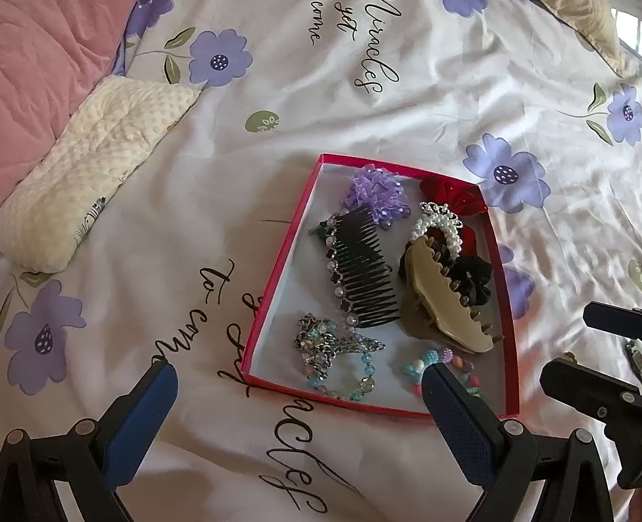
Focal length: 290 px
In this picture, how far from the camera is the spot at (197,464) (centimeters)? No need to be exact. 14
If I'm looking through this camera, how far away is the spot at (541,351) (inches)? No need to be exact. 9
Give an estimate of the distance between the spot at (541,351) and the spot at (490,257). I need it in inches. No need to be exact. 4
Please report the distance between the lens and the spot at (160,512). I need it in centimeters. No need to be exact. 11
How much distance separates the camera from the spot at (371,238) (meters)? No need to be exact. 0.26
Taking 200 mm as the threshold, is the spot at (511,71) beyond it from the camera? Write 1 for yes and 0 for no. 1
